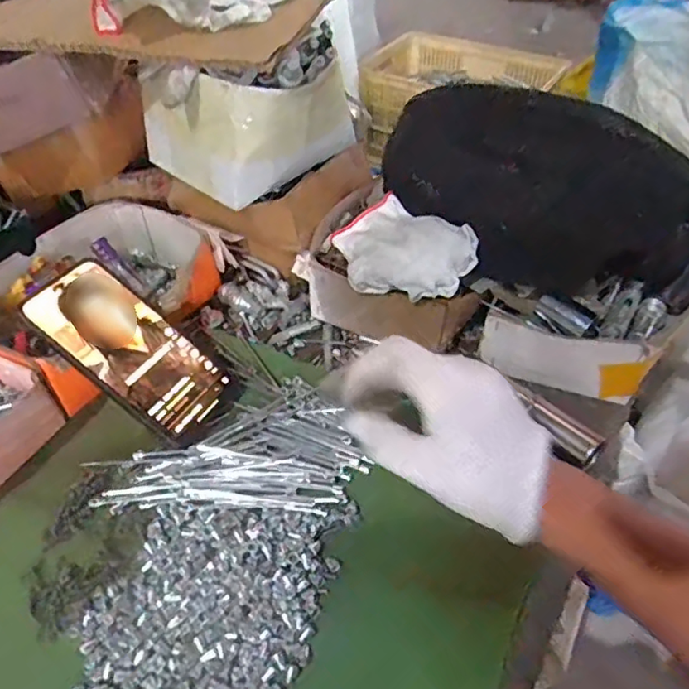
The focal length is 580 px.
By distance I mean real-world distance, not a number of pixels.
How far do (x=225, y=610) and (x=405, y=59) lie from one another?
1.586m

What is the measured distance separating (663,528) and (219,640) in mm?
256

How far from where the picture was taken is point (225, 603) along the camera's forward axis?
1.137 feet

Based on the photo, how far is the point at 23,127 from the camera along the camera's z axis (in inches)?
19.18

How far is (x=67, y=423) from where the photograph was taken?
1.482 ft

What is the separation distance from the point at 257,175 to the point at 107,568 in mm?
300

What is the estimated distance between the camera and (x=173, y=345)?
0.454 metres

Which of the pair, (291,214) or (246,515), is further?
(291,214)

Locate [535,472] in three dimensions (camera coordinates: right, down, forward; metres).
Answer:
(0.096, 0.065, 0.290)

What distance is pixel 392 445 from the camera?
0.299 metres

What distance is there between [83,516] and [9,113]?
333 mm

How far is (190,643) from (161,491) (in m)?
0.106

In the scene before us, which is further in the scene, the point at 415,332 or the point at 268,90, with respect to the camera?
the point at 415,332

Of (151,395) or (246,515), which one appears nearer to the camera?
(246,515)

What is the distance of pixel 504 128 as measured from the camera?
1.454ft

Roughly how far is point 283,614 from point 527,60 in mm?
1548

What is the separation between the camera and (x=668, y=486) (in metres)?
0.549

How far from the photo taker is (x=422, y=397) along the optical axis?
11.50 inches

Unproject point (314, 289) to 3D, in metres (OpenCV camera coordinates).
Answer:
(-0.026, -0.047, 0.493)

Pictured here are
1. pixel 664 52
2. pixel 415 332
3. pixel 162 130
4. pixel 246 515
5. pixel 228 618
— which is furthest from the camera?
pixel 664 52

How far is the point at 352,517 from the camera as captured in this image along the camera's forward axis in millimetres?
386

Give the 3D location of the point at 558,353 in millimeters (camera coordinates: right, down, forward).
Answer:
(164, 7, 444)

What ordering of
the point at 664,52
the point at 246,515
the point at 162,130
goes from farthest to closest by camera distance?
the point at 664,52
the point at 162,130
the point at 246,515
